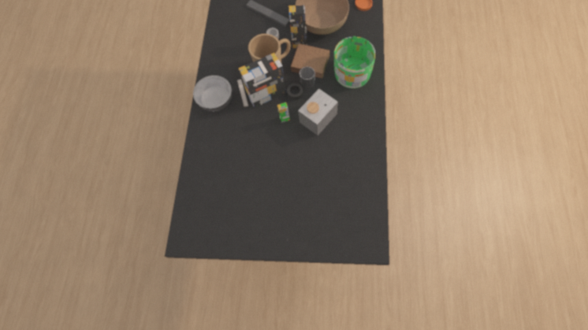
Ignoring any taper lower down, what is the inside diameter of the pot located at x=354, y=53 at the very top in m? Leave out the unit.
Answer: 0.12
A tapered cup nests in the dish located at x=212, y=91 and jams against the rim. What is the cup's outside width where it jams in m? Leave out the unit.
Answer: 0.10
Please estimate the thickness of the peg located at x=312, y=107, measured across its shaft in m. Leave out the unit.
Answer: 0.03
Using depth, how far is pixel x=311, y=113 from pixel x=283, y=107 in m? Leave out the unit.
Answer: 0.08
